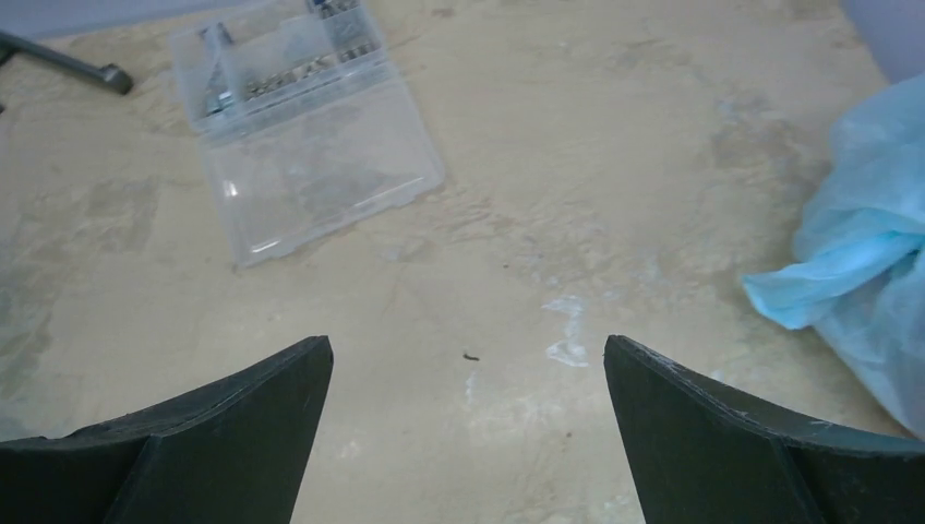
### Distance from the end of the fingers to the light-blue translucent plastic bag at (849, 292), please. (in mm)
301

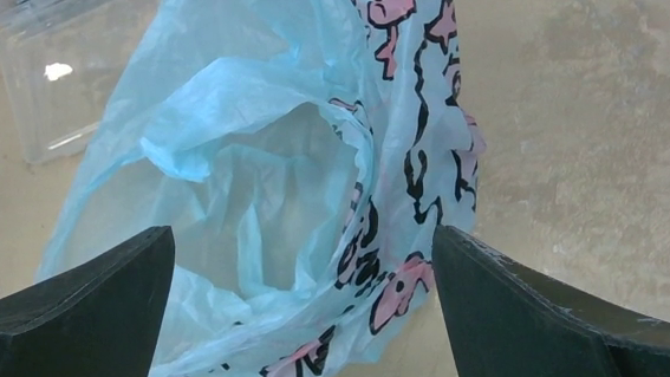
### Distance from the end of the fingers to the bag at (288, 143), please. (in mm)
240

